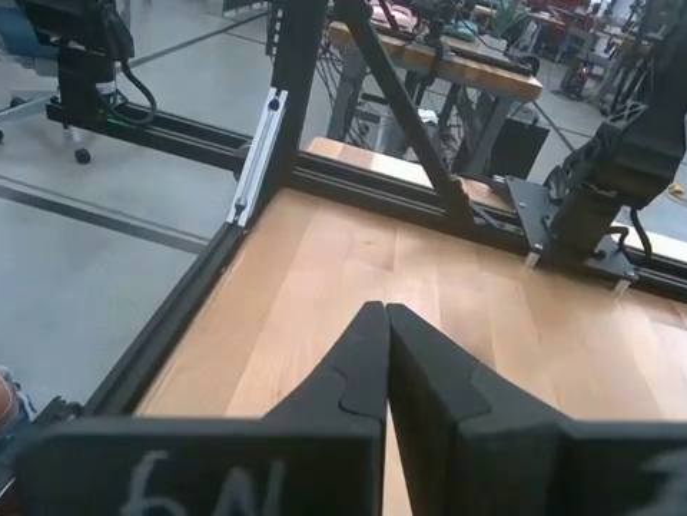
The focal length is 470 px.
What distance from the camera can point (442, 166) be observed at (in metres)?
0.508

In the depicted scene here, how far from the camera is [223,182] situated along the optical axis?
219.7 centimetres

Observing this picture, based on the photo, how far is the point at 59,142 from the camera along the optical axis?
2.147 meters

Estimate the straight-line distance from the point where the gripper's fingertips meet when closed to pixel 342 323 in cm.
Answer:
26.7

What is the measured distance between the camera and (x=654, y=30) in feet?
1.446

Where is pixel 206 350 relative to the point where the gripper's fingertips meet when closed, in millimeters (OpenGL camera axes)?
(-103, -46, -211)

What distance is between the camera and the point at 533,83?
1585mm

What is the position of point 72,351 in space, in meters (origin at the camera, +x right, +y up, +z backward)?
(-0.744, -0.257, -1.254)

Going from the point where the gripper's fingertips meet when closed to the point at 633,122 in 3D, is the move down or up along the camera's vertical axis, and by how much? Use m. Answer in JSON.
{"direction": "up", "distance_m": 0.150}

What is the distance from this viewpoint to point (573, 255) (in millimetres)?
525

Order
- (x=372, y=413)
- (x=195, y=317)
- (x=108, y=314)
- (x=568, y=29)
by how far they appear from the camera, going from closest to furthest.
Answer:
(x=372, y=413) → (x=195, y=317) → (x=108, y=314) → (x=568, y=29)

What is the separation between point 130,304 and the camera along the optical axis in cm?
144.1

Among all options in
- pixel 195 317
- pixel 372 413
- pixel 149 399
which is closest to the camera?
pixel 372 413

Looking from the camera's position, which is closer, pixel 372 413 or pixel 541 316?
pixel 372 413

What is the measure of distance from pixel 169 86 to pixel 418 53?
197.5 centimetres

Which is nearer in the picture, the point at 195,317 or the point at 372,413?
the point at 372,413

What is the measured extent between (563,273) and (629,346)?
0.111 meters

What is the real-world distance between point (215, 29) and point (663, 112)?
15.029 ft

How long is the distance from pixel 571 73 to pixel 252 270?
5456mm

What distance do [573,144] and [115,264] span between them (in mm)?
3708

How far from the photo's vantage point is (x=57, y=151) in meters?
2.085

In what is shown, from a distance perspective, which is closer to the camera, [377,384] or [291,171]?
[377,384]

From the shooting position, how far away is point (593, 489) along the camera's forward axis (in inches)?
1.42

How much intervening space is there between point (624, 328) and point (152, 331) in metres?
0.439

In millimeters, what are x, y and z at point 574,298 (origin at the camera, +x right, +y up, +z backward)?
(243, -43, -493)

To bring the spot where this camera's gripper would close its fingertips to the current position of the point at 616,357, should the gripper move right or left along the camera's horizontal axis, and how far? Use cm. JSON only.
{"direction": "right", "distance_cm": 24.0}

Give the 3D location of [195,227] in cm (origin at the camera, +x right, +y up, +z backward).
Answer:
(-59.4, 12.3, -185.1)
